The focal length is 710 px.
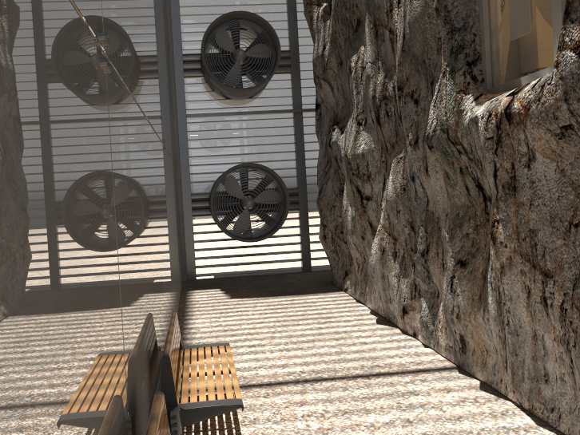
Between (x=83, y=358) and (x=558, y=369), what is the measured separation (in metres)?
4.01

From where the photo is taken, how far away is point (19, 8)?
162 centimetres

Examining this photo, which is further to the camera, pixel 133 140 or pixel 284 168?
pixel 284 168

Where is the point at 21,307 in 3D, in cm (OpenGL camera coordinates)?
(-56, -19, -148)

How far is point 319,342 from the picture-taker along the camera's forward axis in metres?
8.50

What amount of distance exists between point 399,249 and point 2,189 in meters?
7.85

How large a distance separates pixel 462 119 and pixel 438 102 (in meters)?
0.52

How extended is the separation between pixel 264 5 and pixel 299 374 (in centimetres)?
1062

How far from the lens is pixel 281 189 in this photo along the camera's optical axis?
1472 cm

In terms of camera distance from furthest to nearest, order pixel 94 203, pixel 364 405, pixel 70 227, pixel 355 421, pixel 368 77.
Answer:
pixel 368 77 > pixel 364 405 > pixel 355 421 > pixel 94 203 > pixel 70 227

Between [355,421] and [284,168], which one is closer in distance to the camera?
[355,421]

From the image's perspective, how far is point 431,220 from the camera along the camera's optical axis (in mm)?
7800

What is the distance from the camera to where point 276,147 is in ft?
51.8

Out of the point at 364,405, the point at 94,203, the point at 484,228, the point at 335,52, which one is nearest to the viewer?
the point at 94,203

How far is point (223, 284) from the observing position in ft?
47.3

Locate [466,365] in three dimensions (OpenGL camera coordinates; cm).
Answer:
(169, -142, -685)

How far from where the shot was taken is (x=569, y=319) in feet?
15.9

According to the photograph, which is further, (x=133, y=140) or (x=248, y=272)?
(x=248, y=272)

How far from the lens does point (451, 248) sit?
6.93 metres

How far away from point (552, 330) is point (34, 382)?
4.33 metres

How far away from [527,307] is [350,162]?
5.23m

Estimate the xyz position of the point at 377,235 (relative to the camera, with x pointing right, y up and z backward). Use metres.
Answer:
(1.16, -0.24, -9.46)

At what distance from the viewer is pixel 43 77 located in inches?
72.4
